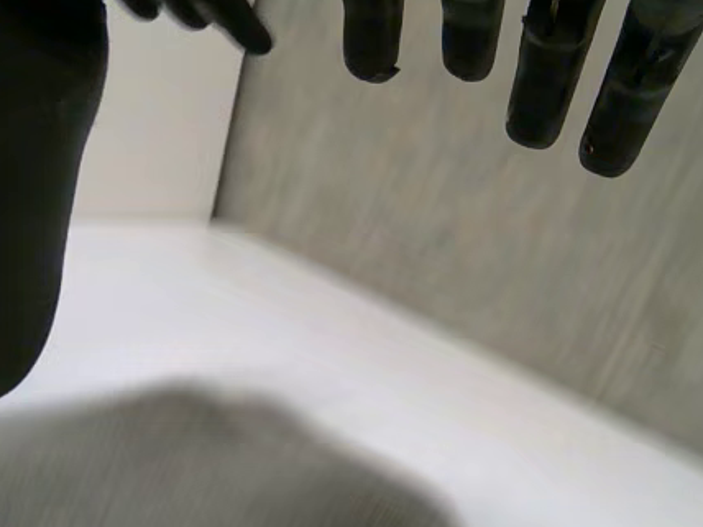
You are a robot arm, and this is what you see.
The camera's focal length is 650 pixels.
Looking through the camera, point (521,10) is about 64 cm away.
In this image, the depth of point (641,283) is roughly 59 cm.
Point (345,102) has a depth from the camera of 79 cm.
